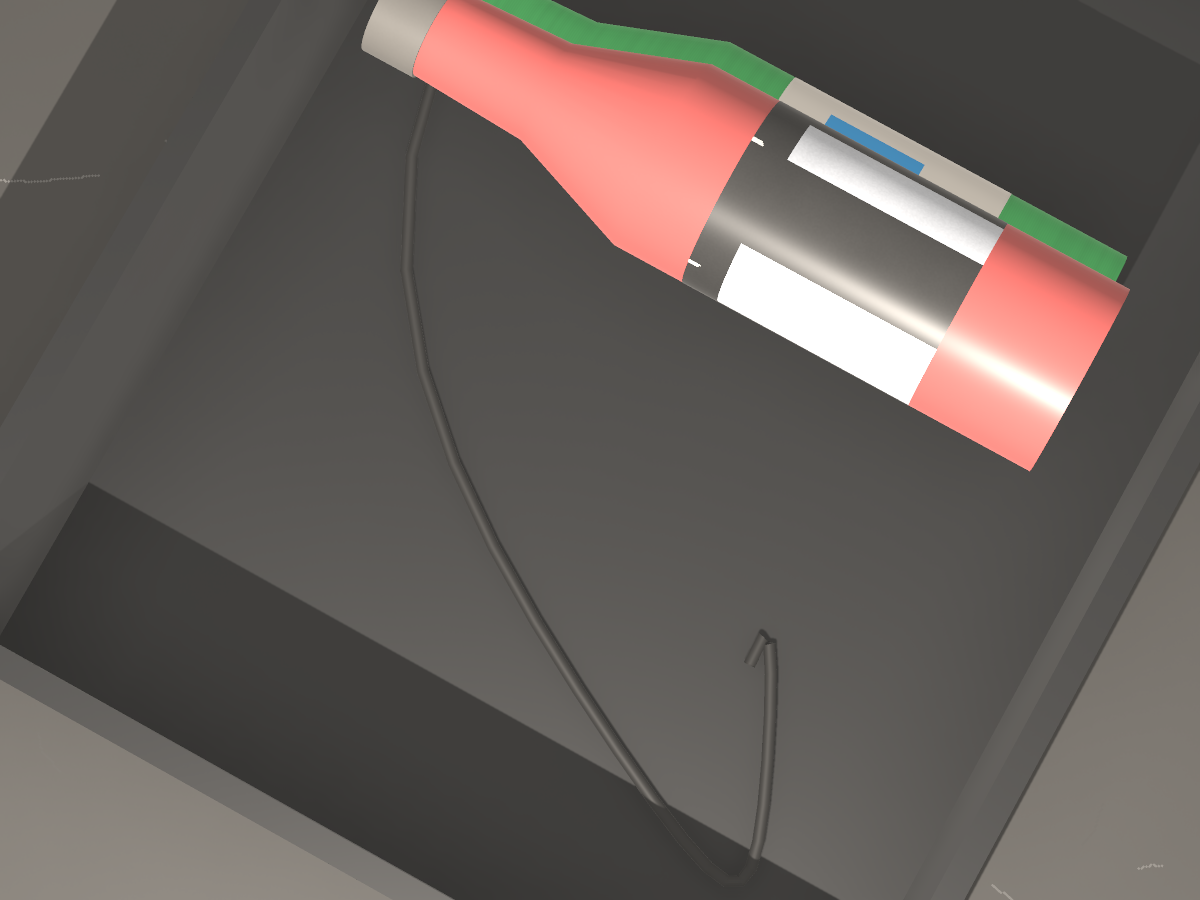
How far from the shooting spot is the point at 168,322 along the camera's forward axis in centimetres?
117.9

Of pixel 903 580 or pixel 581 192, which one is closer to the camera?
pixel 581 192

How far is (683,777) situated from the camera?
1.178m

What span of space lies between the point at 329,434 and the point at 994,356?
22.8 centimetres

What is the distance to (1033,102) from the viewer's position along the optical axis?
3.958 ft

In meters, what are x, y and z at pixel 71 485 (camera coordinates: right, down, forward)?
(-0.162, 0.011, 1.168)

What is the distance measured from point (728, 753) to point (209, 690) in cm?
16.2

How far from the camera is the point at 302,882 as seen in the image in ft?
3.860

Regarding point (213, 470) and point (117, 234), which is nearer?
point (117, 234)

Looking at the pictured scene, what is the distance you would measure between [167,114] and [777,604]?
248 mm

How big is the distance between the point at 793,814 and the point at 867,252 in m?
0.194

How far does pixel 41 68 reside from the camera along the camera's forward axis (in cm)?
121.2

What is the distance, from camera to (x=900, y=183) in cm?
109.3

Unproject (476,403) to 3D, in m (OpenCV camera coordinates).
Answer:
(-0.039, -0.015, 1.194)

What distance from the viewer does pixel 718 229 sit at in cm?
108.8

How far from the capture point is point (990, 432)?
1.092 m
